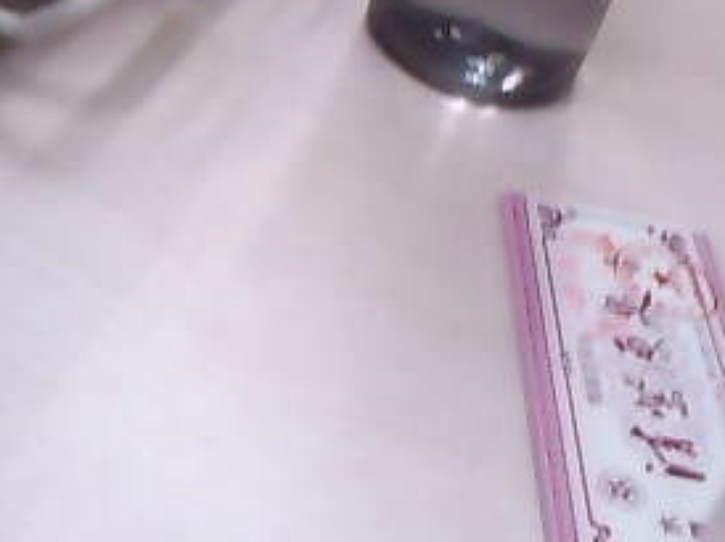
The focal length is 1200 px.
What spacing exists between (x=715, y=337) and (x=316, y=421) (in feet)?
0.379

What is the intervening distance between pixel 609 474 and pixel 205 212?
114 millimetres

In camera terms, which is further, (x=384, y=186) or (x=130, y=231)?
(x=384, y=186)

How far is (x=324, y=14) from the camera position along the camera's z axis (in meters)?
0.387

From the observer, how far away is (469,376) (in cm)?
27.4

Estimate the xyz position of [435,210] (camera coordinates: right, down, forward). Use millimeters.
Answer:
(19, -16, 321)

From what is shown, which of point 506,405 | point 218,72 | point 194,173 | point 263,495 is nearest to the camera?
point 263,495

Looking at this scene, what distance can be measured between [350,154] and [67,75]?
0.260 feet

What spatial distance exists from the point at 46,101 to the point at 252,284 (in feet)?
0.265

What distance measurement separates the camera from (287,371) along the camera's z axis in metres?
0.259

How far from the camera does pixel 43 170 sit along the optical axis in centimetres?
29.0

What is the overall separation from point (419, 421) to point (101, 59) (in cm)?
14.6

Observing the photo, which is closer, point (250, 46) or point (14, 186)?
point (14, 186)

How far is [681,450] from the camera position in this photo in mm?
271

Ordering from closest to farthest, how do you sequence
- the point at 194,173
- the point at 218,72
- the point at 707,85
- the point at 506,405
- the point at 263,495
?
the point at 263,495
the point at 506,405
the point at 194,173
the point at 218,72
the point at 707,85

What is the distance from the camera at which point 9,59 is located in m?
0.322

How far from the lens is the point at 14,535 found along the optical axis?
0.687 ft

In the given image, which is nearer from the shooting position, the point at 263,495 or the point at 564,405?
the point at 263,495

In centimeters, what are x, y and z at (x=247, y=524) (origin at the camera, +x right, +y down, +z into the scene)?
(-2.2, 4.8, 22.5)

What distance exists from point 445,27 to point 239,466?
177mm

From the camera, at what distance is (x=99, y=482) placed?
0.224 metres

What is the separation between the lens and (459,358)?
0.913 feet

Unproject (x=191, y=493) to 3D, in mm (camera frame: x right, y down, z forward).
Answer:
(-33, 43, 227)
